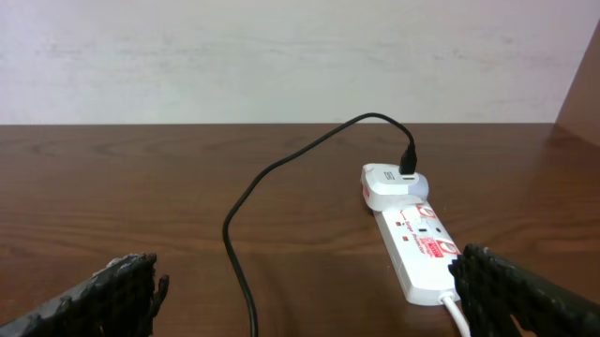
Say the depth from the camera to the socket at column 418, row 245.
29.9 cm
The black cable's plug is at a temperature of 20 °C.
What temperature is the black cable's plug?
The black cable's plug is at 20 °C.
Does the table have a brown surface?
Yes, it's brown.
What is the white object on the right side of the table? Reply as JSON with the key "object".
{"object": "power strip"}
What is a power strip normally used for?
It is used to supply electricity to several devices from a single wall outlet.
